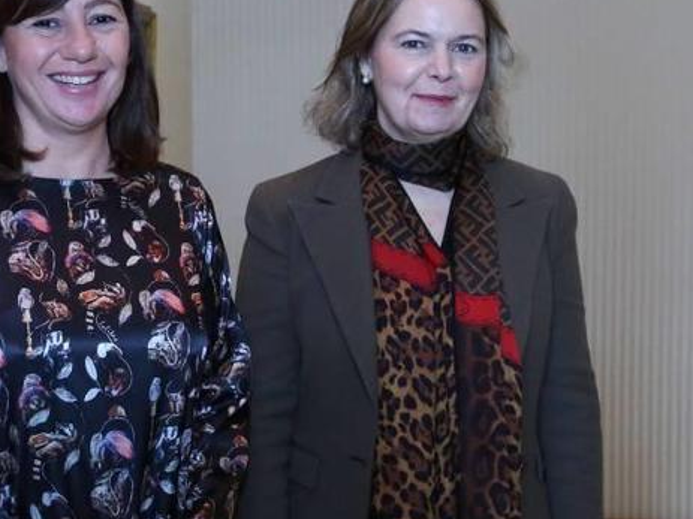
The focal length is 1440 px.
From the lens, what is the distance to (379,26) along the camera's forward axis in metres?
2.03

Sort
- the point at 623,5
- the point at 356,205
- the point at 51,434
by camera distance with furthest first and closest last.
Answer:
the point at 623,5, the point at 356,205, the point at 51,434

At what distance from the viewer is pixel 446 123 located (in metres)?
2.01

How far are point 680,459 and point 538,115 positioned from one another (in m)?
1.22

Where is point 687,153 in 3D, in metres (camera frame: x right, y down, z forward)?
(1.09, -0.34, 4.72)

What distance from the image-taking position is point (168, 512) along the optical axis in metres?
1.77

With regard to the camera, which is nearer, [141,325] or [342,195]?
[141,325]

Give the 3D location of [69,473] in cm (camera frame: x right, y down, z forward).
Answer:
(-33, 25, 168)

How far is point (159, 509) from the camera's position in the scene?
1757 millimetres

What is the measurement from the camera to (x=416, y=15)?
1.99 metres

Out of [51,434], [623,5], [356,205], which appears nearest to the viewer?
[51,434]

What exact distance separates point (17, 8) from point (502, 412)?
2.71 ft

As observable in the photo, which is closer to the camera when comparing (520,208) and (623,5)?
(520,208)

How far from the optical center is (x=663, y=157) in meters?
4.72

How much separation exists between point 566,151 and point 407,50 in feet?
9.21

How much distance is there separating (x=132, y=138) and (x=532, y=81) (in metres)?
2.97

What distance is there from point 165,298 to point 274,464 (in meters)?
0.35

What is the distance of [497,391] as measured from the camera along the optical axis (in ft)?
6.43

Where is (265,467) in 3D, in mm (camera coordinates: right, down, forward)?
(-111, 287, 1978)

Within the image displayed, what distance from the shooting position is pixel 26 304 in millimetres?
1664

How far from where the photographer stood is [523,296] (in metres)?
2.01

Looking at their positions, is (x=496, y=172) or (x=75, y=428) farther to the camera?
(x=496, y=172)

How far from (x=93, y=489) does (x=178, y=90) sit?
303 cm
